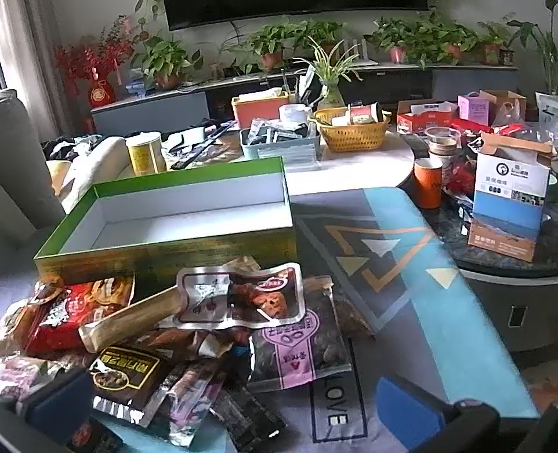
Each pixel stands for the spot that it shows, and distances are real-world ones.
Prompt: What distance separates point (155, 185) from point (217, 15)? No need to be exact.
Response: roughly 212 centimeters

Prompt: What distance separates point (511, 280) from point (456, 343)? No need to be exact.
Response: roughly 49 centimeters

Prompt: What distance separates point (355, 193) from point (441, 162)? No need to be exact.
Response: roughly 42 centimeters

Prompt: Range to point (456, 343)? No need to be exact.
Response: It's about 34 centimeters away.

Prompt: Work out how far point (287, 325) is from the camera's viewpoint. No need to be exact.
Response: Roughly 33 centimeters from the viewpoint.

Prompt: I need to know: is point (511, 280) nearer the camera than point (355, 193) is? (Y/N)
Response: N

